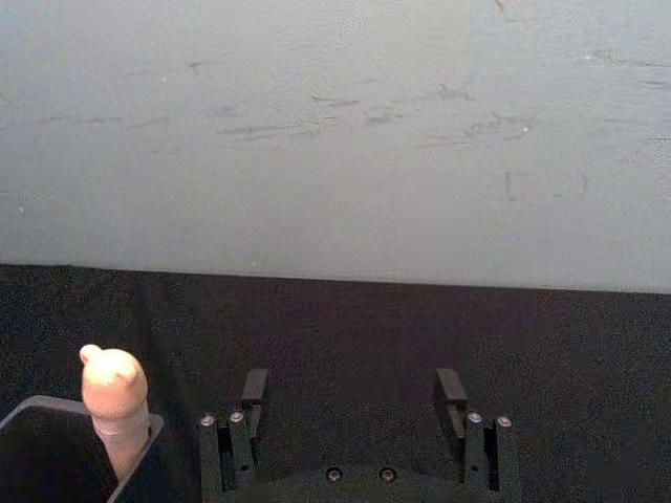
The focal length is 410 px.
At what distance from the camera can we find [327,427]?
0.304 meters

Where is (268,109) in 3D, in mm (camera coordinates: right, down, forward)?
(-58, -128, 370)

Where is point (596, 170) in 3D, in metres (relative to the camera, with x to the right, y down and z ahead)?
(0.221, -0.069, 0.344)

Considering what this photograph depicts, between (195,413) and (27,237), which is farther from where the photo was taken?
(27,237)

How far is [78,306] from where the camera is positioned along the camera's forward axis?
1.417 feet

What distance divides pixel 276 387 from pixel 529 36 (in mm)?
333

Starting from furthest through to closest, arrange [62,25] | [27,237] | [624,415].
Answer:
[27,237]
[62,25]
[624,415]

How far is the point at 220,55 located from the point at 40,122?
0.219m

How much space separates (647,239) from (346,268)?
279 millimetres

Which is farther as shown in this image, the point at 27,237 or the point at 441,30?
the point at 27,237

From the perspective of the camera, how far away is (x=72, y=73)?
0.388 metres

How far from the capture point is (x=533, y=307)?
38.0 cm

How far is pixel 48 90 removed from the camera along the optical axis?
0.401 meters

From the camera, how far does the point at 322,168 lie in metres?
0.389

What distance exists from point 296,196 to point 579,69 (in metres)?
0.258

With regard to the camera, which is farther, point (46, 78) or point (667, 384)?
point (46, 78)

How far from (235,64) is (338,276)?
229 mm

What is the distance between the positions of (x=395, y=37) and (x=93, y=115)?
300 millimetres

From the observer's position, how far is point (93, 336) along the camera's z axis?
39.0 cm

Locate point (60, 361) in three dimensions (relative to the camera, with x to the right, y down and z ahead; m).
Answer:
(-0.246, 0.099, 0.369)

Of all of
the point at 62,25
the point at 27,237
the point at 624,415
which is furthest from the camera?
the point at 27,237

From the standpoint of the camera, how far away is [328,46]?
33.4cm

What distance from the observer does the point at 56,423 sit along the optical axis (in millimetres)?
163
